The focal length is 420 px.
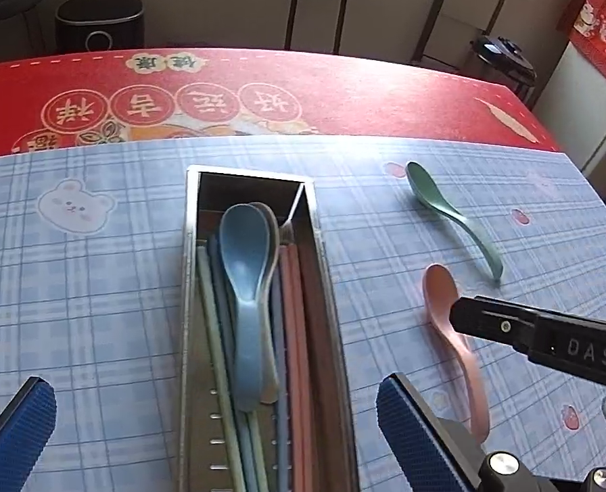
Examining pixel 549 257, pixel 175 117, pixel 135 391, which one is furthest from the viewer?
pixel 549 257

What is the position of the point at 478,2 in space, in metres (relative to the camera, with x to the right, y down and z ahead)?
(0.784, -0.991, 1.411)

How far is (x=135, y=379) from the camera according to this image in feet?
0.758

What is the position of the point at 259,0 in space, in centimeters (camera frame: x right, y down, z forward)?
(-9.8, -76.4, 113.3)

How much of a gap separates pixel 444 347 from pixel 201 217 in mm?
222

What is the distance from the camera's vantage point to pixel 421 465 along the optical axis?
8.8cm

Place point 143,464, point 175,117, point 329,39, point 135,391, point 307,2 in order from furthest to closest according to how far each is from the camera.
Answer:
point 329,39 → point 307,2 → point 175,117 → point 135,391 → point 143,464

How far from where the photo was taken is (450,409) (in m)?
0.284

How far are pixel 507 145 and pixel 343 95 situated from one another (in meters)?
0.286

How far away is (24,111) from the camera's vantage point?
35.2 cm

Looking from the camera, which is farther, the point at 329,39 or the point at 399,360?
the point at 329,39

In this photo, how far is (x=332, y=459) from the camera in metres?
0.217

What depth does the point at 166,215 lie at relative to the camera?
1.044ft

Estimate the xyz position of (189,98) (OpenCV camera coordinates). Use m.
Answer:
(-0.121, -0.166, 0.431)

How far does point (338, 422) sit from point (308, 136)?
0.309 meters

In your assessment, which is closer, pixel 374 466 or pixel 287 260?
pixel 374 466

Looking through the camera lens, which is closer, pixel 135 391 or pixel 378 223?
pixel 135 391

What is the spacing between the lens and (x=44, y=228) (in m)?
0.275

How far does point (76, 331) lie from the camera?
0.236 metres

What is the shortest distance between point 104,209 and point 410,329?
0.854 feet

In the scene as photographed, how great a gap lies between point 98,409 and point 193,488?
7.4 cm

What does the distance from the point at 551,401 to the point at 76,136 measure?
0.515 metres

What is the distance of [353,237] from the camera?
362 mm
